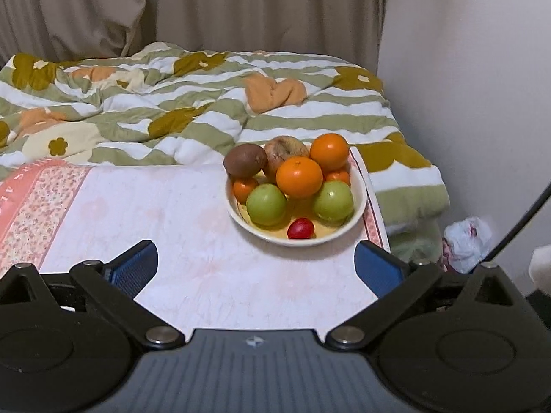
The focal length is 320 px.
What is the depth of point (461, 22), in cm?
69.1
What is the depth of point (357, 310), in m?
0.32
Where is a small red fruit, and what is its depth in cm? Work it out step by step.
Position in the image: (302, 228)
Edge pixels: (288, 228), (315, 228)
Size in the image = 315 - 288 = 27 px
Physical size ≈ 3.3 cm
Depth = focal length × physical size / size in the image = 320 × 3.3 / 27 = 39.1 cm
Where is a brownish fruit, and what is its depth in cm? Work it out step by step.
Position in the image: (245, 159)
Edge pixels: (226, 172), (263, 149)
Size in the image = √((263 - 226)² + (172 - 149)²) = 44 px
Physical size ≈ 5.9 cm
Depth = focal length × physical size / size in the image = 320 × 5.9 / 44 = 42.9 cm
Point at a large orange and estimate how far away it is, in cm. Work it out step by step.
Position in the image: (299, 174)
Edge pixels: (276, 177), (322, 177)
Size in the image = 322 - 276 = 46 px
Physical size ≈ 5.8 cm
Depth = focal length × physical size / size in the image = 320 × 5.8 / 46 = 40.3 cm
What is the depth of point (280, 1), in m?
1.33
